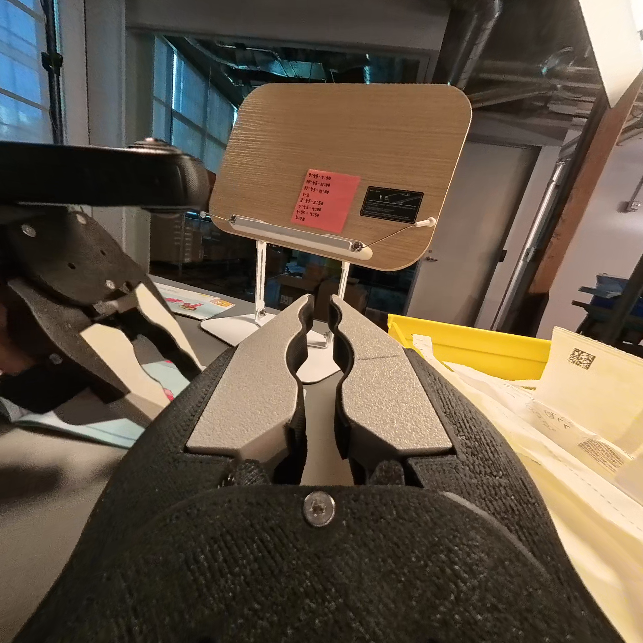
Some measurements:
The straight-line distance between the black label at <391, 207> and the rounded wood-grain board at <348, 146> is 11 cm.
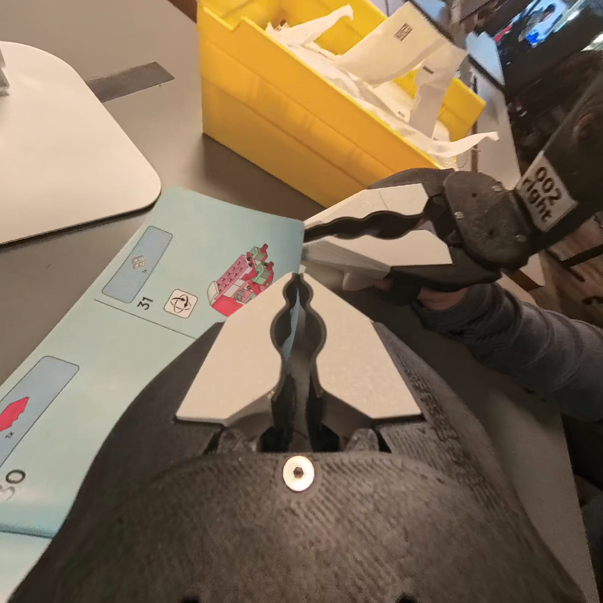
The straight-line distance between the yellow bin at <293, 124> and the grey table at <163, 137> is 11 cm.
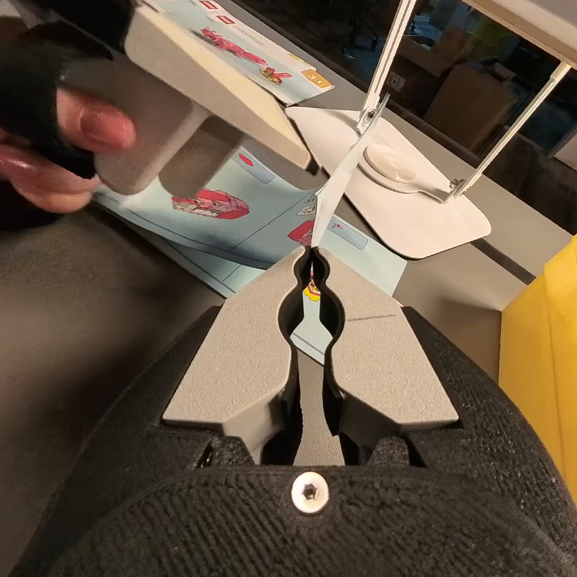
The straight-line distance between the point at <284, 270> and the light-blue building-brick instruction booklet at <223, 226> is 11 cm.
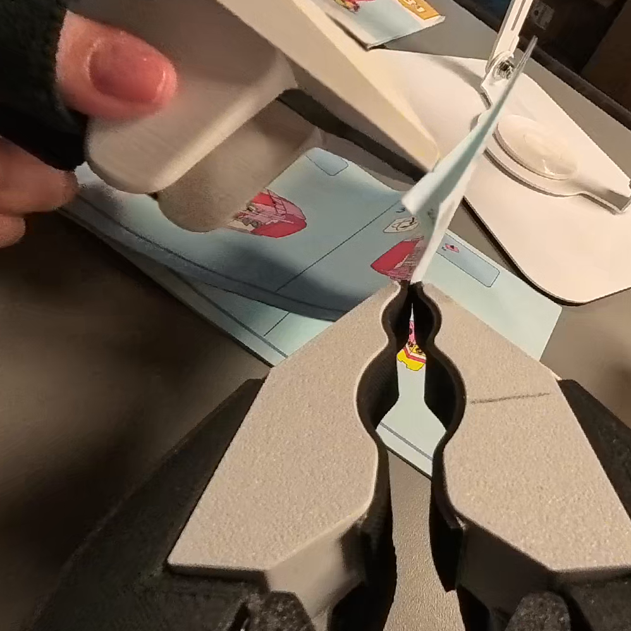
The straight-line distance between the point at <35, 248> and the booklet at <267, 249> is 8 cm.
